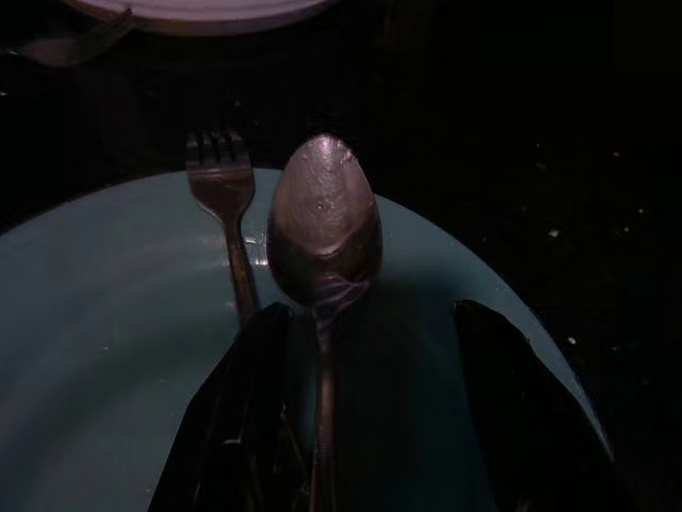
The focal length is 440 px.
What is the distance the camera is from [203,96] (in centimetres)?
21.5

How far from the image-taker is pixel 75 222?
14.2cm

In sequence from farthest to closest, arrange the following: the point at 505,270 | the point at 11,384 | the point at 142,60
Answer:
the point at 142,60 → the point at 505,270 → the point at 11,384

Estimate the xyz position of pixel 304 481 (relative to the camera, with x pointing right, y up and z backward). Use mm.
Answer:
(-10, -55, -103)

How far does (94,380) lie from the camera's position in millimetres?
127

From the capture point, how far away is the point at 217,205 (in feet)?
0.51

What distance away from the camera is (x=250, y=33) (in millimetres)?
249

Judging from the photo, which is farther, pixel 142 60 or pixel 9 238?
pixel 142 60

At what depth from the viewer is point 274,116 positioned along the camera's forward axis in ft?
0.70

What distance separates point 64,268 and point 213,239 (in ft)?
0.15

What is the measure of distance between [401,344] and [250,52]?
18.6 cm

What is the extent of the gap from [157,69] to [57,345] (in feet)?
0.51

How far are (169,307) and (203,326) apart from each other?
13 mm

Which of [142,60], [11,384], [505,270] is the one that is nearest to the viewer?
[11,384]

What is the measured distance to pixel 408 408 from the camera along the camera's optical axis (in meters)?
0.13

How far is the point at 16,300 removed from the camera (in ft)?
0.42

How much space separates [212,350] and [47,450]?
4.9 centimetres

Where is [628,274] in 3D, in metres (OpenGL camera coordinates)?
(0.118, -0.010, -0.180)

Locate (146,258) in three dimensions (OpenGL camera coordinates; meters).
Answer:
(-0.066, -0.002, -0.144)

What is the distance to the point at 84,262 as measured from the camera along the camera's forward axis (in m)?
0.14

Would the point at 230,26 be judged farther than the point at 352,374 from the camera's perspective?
Yes

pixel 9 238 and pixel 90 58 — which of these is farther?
pixel 90 58

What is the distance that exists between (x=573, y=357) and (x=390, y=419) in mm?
74
